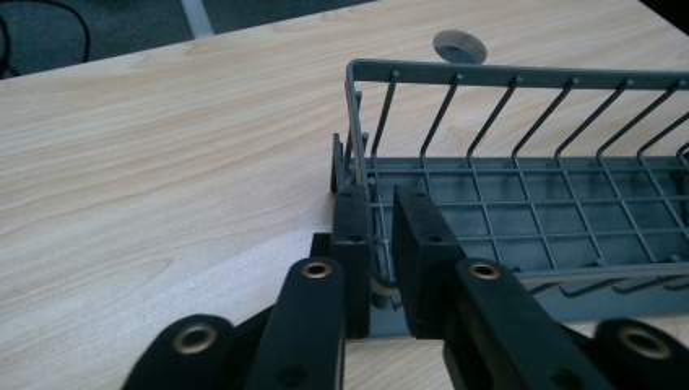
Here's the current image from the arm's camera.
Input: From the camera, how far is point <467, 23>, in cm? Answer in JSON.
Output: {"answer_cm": 33}
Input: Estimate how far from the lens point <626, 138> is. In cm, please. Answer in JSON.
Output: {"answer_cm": 28}
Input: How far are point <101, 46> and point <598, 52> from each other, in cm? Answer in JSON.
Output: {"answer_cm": 137}
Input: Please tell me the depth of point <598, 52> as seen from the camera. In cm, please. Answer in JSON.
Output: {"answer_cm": 33}
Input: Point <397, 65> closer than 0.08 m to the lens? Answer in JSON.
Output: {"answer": false}
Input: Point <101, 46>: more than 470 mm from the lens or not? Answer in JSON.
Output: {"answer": true}
